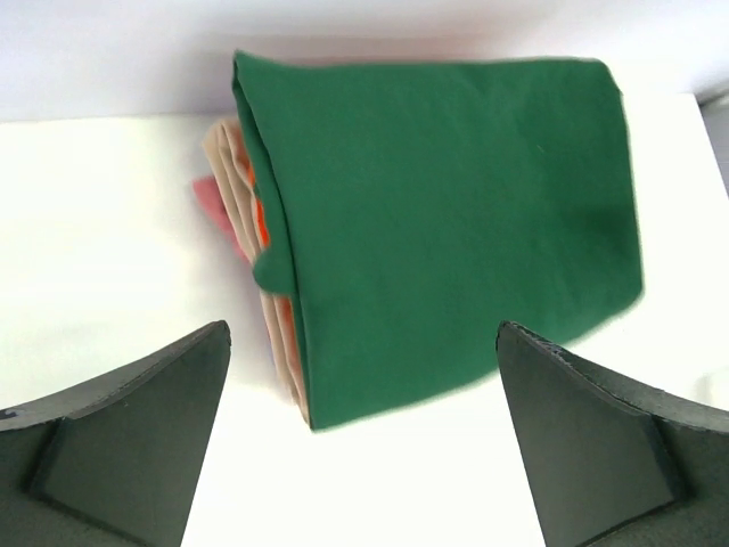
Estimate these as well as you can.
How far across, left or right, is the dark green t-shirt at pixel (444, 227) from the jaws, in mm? 53 mm right
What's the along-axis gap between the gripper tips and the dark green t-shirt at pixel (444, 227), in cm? 11.8 cm
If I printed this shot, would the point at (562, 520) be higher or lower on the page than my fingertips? lower
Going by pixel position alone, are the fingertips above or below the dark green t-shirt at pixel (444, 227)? below
